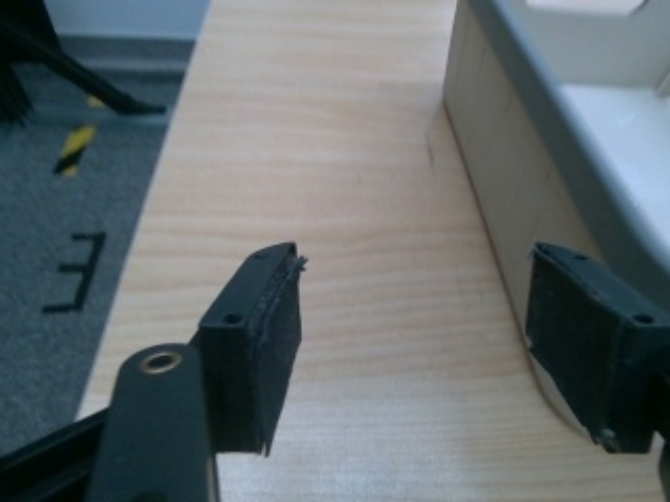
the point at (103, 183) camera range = 115 centimetres
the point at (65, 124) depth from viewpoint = 129 centimetres
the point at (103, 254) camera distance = 101 centimetres
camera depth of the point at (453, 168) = 26 centimetres
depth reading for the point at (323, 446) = 16 centimetres
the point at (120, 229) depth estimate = 106 centimetres
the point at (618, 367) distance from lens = 7 centimetres
